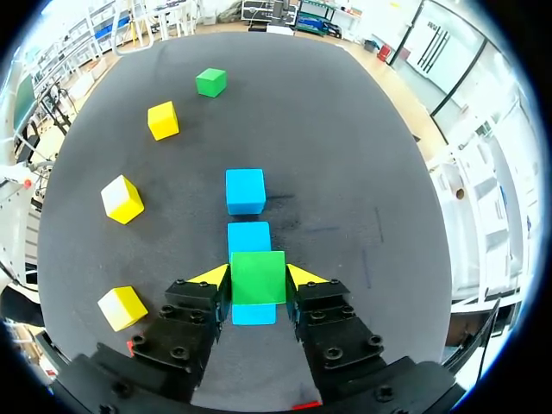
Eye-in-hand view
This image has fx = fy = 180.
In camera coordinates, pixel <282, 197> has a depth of 169mm.
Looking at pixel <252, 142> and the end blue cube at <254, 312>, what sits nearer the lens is the end blue cube at <254, 312>.
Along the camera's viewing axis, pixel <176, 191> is 161mm out.
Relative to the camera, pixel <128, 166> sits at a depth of 164mm.
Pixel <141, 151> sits 173mm from the camera.
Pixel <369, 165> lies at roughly 194mm from the camera.
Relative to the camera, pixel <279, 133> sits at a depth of 197mm.
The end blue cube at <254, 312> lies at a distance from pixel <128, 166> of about 198mm.
